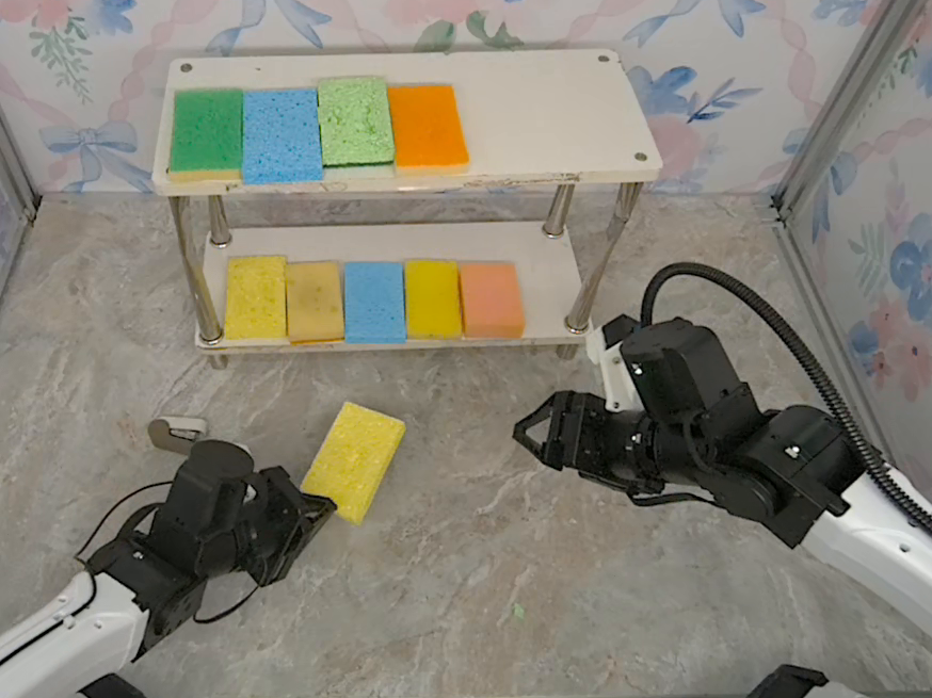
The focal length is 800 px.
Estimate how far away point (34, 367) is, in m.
1.04
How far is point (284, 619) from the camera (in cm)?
84.4
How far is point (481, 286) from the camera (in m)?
1.03
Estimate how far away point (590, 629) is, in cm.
83.8
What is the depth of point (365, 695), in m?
0.80
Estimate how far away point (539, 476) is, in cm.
94.9
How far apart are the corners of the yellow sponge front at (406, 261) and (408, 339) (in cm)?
11.3
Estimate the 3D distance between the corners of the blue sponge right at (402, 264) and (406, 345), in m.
0.12
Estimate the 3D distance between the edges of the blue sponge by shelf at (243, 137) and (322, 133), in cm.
7.7
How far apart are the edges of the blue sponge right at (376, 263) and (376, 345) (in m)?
0.12
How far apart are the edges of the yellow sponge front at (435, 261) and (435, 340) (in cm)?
11.1
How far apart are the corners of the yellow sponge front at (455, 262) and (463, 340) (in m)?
0.11
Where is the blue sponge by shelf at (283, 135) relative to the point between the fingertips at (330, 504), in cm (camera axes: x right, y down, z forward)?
-4.3, -38.1, -6.7
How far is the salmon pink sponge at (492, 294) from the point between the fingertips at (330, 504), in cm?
33.9
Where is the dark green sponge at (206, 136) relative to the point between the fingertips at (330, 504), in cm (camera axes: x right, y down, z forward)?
-11.6, -37.8, -7.9
